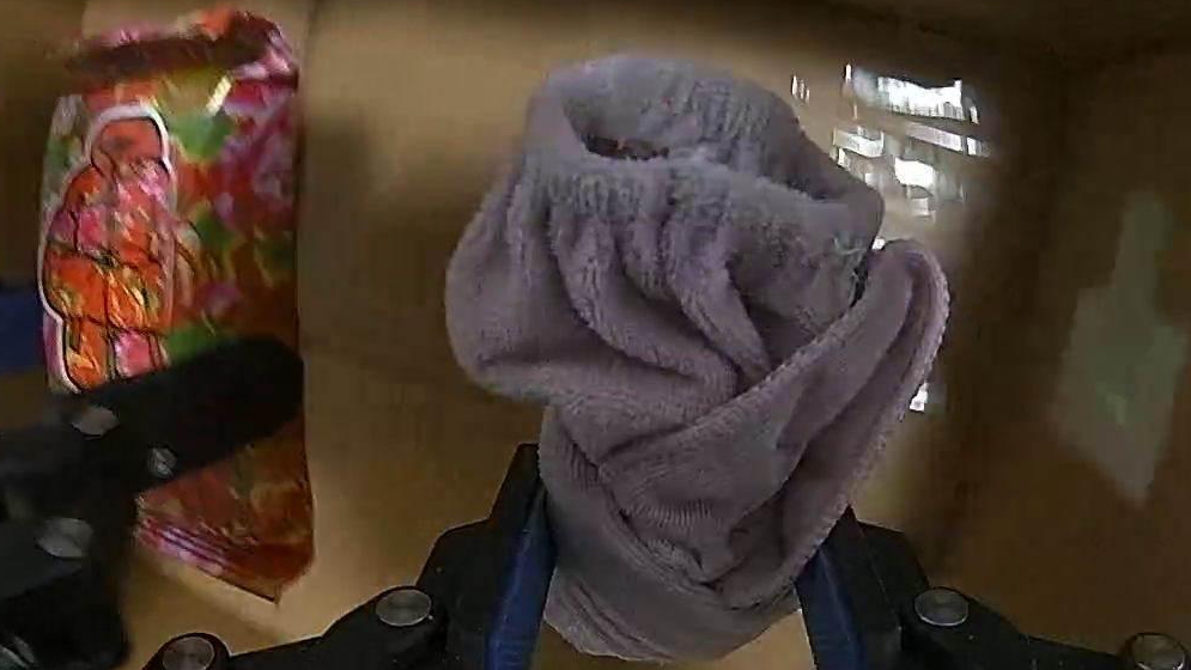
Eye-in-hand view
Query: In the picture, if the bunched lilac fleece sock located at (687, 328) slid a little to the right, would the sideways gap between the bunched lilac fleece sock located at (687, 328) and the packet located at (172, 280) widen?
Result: yes
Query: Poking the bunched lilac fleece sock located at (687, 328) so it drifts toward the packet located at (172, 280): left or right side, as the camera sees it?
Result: right
